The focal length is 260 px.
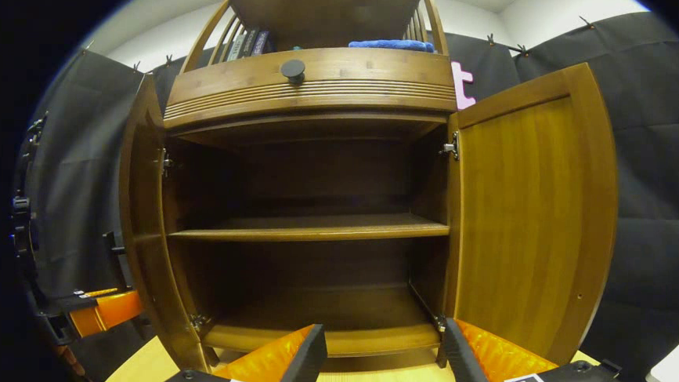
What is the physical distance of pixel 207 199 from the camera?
60.0 cm

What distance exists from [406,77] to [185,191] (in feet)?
1.740

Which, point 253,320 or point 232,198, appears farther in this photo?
point 232,198

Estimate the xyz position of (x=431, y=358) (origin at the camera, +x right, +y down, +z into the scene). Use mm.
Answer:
(218, 482, 469)

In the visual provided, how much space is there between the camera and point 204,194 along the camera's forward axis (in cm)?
58.6

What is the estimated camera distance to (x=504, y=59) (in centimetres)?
96.2

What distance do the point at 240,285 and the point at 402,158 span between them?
71.9 centimetres

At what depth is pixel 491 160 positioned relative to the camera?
306 millimetres

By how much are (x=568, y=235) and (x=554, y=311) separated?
0.101 m

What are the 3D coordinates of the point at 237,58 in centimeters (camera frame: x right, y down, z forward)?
(-31.9, -45.3, 60.7)

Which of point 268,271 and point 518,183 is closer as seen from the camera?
point 518,183

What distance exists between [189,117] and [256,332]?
0.565 m

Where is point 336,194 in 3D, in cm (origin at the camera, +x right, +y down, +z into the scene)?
(-1.0, 1.3, 77.5)

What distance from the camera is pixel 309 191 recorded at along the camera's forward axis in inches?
30.59

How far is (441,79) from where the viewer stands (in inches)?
16.09

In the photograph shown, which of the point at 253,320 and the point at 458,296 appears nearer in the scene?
the point at 458,296

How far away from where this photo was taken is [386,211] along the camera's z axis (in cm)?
75.7

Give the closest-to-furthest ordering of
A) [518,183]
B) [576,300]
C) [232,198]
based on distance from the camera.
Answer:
[576,300]
[518,183]
[232,198]

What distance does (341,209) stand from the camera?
30.40 inches

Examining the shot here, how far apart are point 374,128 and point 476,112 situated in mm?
235

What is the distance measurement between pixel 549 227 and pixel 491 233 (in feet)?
0.368

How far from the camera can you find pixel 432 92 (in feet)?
1.328

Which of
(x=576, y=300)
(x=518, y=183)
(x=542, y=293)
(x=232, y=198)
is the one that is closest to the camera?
(x=576, y=300)
